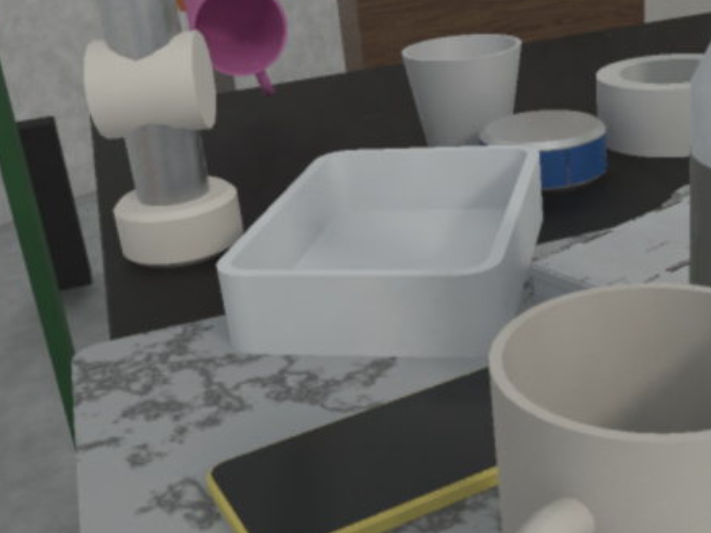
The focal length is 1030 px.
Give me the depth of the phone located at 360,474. Around 389 millimetres.
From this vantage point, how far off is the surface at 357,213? Around 670 millimetres.
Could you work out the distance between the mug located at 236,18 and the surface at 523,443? Around 802 millimetres.
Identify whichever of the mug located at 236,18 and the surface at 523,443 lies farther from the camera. The mug located at 236,18.
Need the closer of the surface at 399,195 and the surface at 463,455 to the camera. The surface at 463,455.
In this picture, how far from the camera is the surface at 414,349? Around 485 millimetres.
